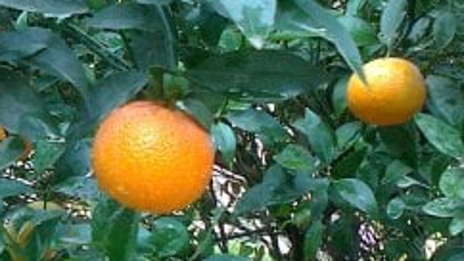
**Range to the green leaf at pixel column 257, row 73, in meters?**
Maybe 0.768m.

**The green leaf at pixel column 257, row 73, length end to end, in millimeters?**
Estimated 70mm.

